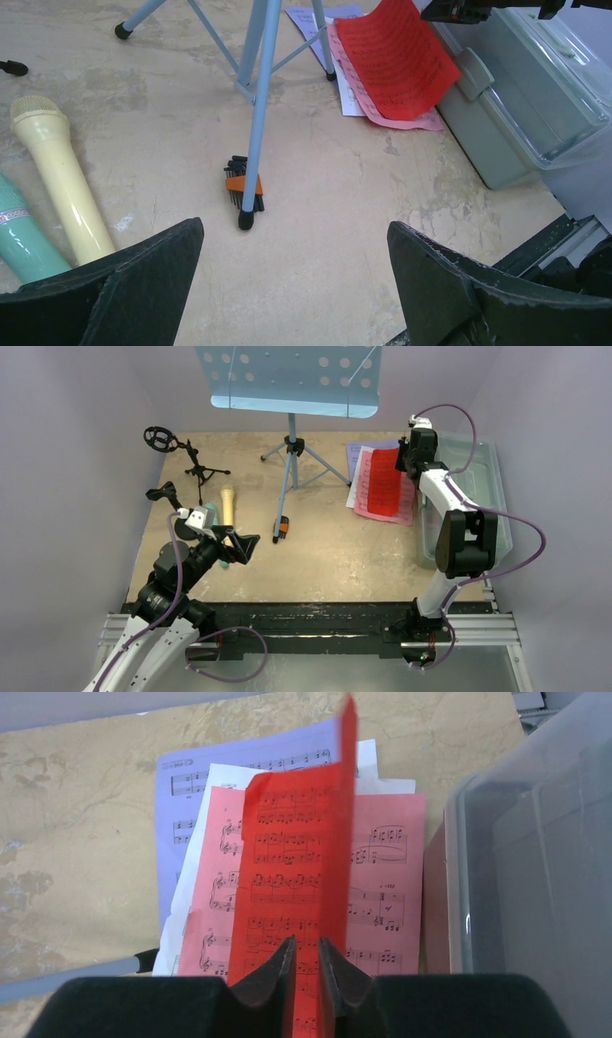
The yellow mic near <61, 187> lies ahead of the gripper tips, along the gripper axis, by twelve centimetres.
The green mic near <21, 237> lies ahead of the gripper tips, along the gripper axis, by six centimetres.
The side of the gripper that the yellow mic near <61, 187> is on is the left.
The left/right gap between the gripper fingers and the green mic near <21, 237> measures twenty-five centimetres to the left.
